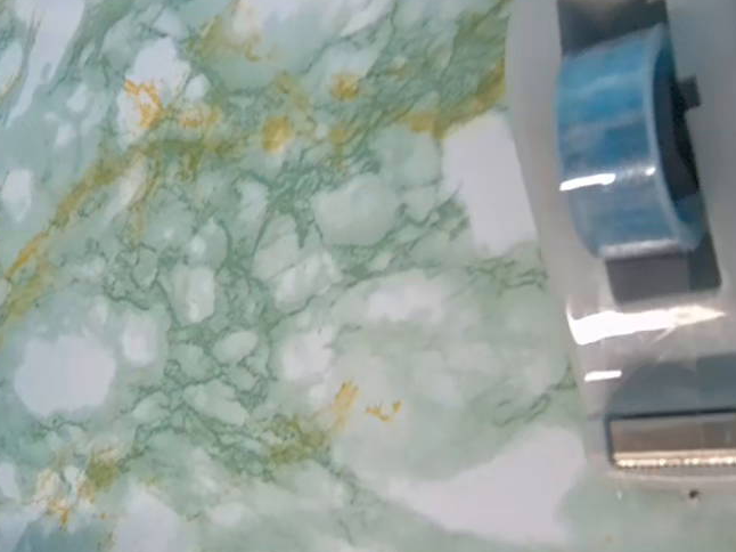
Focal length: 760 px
In reality, the blue tape roll is 2.3 cm wide.
The range from the camera to the blue tape roll is 14.9 cm.
